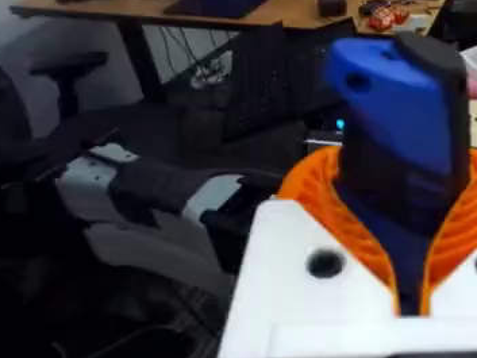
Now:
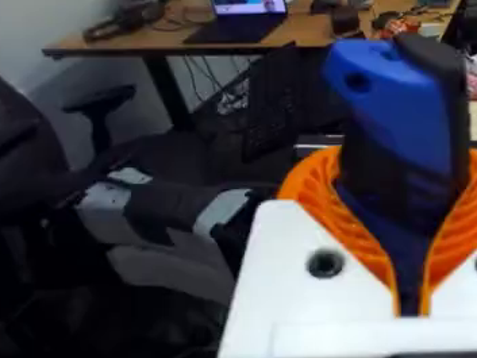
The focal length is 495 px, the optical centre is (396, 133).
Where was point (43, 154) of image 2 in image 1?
[6, 117]
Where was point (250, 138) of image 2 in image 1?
[232, 119]
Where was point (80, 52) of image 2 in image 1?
[51, 12]
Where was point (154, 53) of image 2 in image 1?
[130, 20]
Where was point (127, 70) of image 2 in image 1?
[99, 35]
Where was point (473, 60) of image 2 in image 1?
[461, 56]
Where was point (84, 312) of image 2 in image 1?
[40, 282]
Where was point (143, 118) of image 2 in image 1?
[113, 86]
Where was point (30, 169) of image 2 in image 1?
out of view
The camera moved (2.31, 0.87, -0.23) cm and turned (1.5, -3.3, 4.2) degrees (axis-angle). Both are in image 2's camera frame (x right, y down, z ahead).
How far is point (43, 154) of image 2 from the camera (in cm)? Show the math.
Match in image 1: (6, 117)
Lens distortion: small
Corrected for the turn = (6, 117) rotated by (-1.5, 3.3, -4.2) degrees = (50, 157)
Shift in x = 50 - 43 = 7 px, too small to triangulate
Depth by eye ≈ 154.2 cm
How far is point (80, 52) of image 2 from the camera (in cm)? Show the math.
Match in image 1: (51, 12)
Lens distortion: small
Corrected for the turn = (51, 12) rotated by (-1.5, 3.3, -4.2) degrees = (86, 53)
Shift in x = 86 - 80 = 6 px, too small to triangulate
Depth by eye ≈ 191.4 cm
